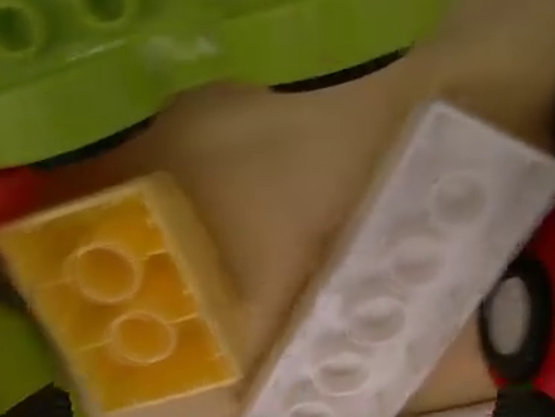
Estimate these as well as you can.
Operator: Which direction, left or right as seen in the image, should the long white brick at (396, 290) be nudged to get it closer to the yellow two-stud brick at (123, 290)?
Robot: left
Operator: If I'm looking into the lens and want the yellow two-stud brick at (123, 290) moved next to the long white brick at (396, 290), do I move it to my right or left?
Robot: left
